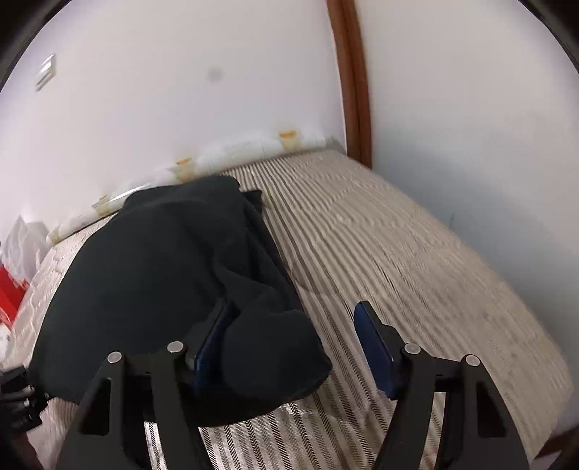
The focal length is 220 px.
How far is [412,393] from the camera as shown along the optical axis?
0.148ft

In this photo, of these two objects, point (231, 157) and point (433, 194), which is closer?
point (433, 194)

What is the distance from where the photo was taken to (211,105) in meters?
0.439

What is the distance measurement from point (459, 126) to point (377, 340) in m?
0.413

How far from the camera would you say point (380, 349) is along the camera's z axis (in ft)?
0.232

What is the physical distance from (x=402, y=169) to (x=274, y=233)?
397 mm

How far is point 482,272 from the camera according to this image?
15.5cm

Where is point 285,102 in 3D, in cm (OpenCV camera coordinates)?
(-2.2, -35.4, 48.8)

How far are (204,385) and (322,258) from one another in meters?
0.160

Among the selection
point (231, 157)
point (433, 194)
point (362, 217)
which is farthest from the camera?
point (231, 157)

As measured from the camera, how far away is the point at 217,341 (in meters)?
0.080

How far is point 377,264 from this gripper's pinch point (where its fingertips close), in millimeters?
96

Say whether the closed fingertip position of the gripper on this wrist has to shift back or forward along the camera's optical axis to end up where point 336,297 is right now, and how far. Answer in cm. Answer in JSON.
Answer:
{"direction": "forward", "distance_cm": 4.0}

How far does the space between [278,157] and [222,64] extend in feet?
0.937

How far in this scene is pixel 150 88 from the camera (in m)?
0.359

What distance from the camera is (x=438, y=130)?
1.080 feet

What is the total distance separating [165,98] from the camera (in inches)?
15.29

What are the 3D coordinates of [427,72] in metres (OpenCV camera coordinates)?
(0.259, -0.329, 0.281)

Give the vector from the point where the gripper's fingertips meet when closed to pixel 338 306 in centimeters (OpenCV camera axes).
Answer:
(3.2, 1.2, 3.3)

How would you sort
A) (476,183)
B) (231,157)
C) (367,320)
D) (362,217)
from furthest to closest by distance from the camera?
(231,157)
(476,183)
(362,217)
(367,320)

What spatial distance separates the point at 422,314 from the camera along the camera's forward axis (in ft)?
0.463

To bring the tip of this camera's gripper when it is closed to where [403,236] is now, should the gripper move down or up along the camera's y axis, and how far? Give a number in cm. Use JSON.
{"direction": "up", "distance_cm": 4.2}

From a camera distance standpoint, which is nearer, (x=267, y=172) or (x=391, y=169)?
(x=267, y=172)

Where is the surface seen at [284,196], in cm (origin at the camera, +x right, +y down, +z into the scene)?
(-1.4, -6.5, 31.9)

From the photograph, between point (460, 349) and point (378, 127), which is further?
point (378, 127)

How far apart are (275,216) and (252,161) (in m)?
0.268
